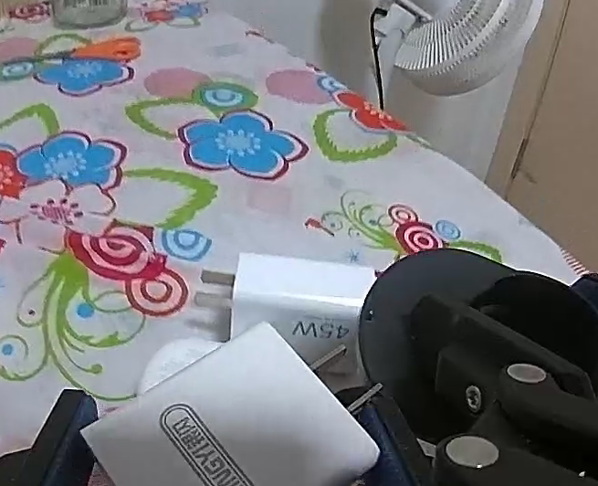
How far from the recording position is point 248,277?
0.708 feet

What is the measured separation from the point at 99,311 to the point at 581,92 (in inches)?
47.13

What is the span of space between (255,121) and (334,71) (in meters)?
0.610

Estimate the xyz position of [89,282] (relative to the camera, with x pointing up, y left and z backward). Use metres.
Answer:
(-0.019, 0.103, -0.262)

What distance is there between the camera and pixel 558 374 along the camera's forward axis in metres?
0.089

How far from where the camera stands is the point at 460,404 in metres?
0.103

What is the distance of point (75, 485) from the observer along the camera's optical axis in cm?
8.8

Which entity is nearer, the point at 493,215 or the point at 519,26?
the point at 493,215

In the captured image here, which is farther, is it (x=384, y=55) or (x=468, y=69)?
(x=384, y=55)

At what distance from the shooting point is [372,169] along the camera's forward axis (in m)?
0.361

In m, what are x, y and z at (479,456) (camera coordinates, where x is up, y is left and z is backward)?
(-0.028, -0.025, -0.068)

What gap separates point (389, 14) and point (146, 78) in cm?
43.6

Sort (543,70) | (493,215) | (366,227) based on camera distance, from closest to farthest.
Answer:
(366,227), (493,215), (543,70)

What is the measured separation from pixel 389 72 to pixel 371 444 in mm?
762

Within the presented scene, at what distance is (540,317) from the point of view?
0.448ft

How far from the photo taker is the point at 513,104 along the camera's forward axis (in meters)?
1.286

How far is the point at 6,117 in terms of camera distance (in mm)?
371
